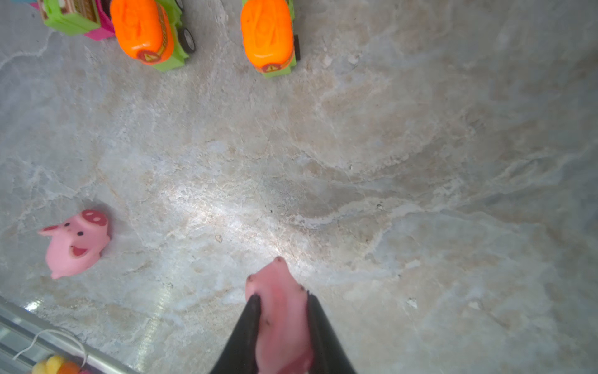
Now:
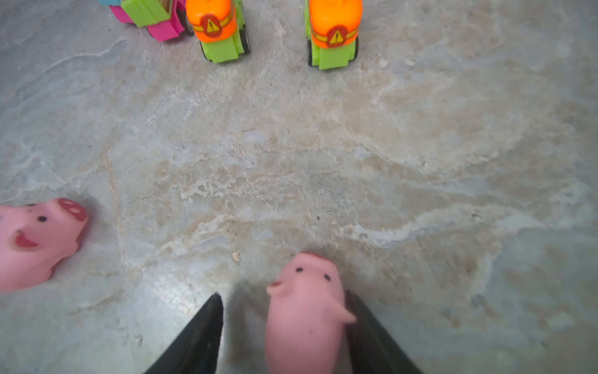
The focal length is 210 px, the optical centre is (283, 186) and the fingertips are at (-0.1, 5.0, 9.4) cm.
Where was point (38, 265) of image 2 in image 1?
[92, 256]
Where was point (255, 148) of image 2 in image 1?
[218, 158]
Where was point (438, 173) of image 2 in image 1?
[359, 174]
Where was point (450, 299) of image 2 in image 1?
[352, 256]
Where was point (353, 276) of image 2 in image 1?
[294, 246]
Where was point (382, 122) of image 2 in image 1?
[322, 130]
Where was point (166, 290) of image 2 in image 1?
[178, 259]
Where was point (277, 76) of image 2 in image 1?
[227, 80]
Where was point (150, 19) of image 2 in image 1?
[80, 30]
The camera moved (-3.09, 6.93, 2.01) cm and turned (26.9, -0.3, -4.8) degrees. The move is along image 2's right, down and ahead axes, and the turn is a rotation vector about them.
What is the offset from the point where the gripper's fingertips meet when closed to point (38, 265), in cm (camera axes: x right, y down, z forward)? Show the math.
Match in image 1: (92, 256)
Lens distortion: small
Corrected for the turn = (92, 256) rotated by (-26.9, 0.3, 4.8) degrees = (22, 372)
Parallax in y = 372 - 265 = 107 px
Pixels from centre = 372 - 186 = 186 px
Depth = (focal length · move down - pixels from centre · move ahead) / parallax = (210 · 6.93 - 186 · 2.01) / 107 = (1455.3 - 373.86) / 107 = 1081.44 / 107 = 10.1 cm
Right of the camera ≈ -11.8 cm
Down from the camera ≈ 3.6 cm
From the fingertips = (right, down, depth) - fingertips = (-11.8, 3.6, 10.1) - (-0.1, 5.0, 9.4) = (-11.7, -1.4, 0.7) cm
Is that point where the fingertips would close? no
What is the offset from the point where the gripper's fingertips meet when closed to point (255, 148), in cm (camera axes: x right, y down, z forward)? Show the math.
Match in image 1: (218, 158)
Lens distortion: small
Corrected for the turn = (218, 158) rotated by (-26.9, 0.3, 4.8) degrees = (215, 254)
Parallax in y = 254 - 148 = 106 px
Pixels from centre = 254 - 186 = 68 px
Depth = (focal length · move down - pixels from centre · move ahead) / parallax = (210 · 6.93 - 68 · 2.01) / 106 = (1455.3 - 136.68) / 106 = 1318.62 / 106 = 12.4 cm
Right of the camera ≈ -1.7 cm
Down from the camera ≈ -2.1 cm
From the fingertips = (right, down, depth) - fingertips = (-1.7, -2.1, 12.4) - (-0.1, 5.0, 9.4) = (-1.6, -7.1, 3.0) cm
Is that point where the fingertips would close? no
